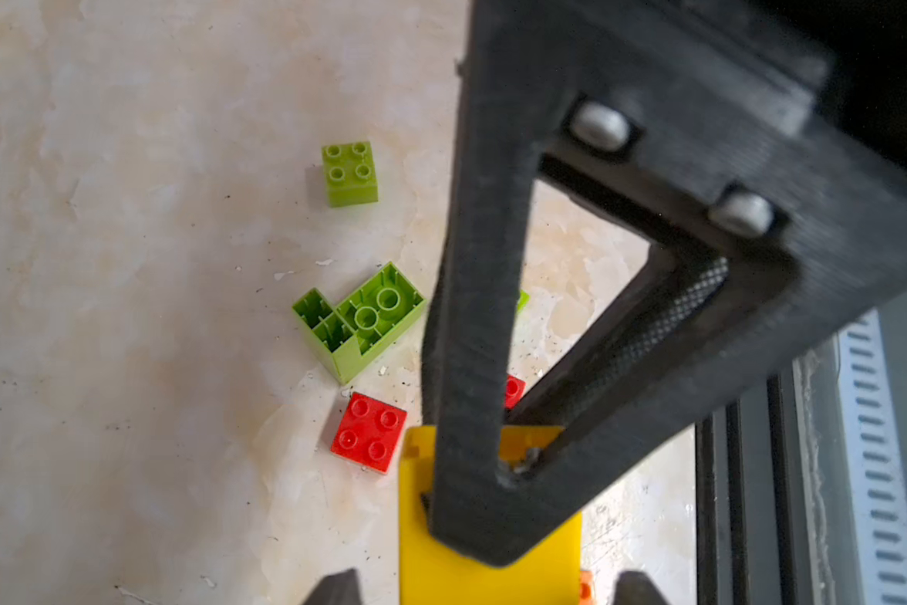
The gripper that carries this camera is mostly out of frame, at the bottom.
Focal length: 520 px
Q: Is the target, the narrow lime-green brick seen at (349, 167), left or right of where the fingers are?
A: left
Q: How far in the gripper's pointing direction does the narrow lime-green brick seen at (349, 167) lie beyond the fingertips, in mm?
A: 268
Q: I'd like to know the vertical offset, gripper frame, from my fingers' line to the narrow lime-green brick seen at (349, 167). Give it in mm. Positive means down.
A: -16
